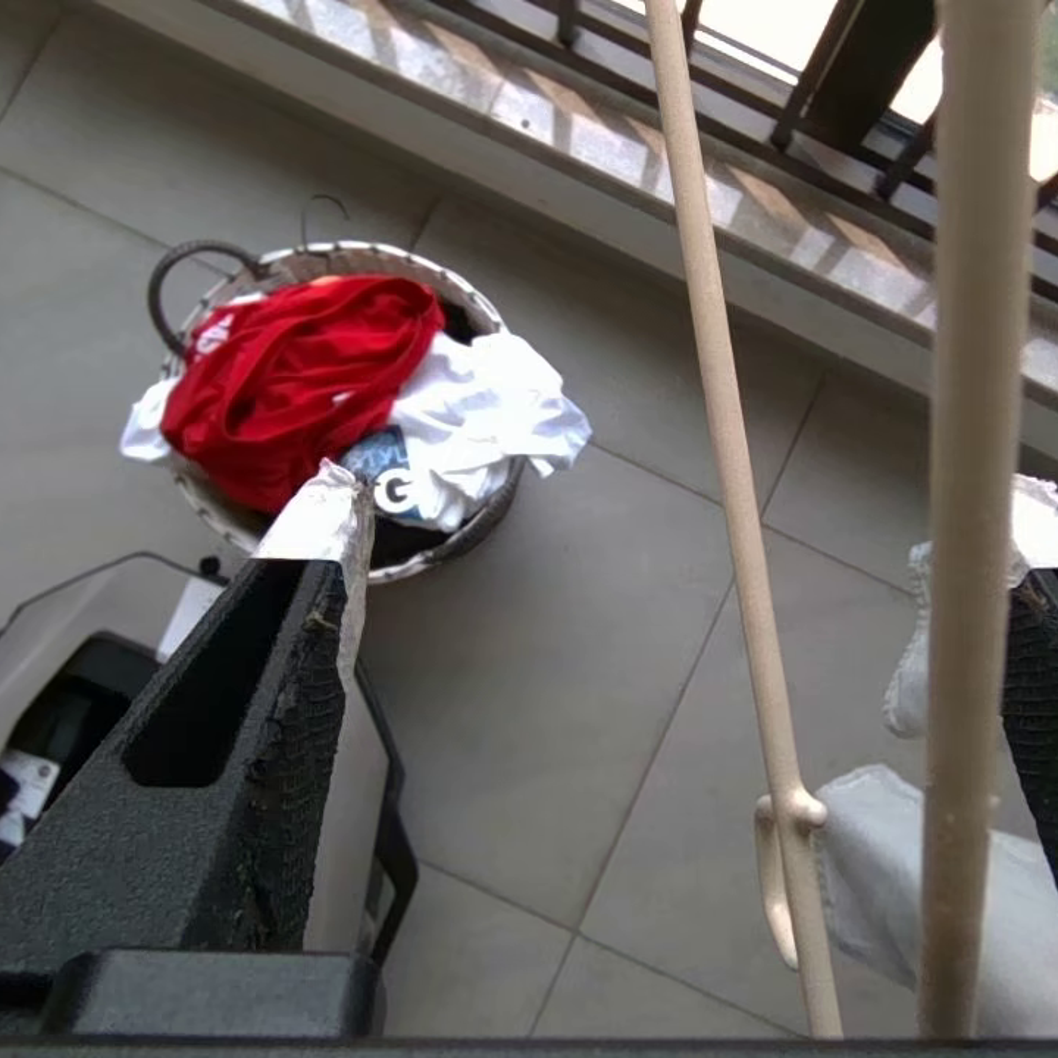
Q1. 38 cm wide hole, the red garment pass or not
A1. yes

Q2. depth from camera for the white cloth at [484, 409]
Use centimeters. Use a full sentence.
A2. In this image, the depth of the white cloth at [484, 409] is roughly 96 cm.

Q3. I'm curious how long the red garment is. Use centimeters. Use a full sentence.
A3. The maximum extent of the red garment is roughly 27 cm.

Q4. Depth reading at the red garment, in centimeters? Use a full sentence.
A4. The estimated depth of the red garment from the camera is 92 cm.

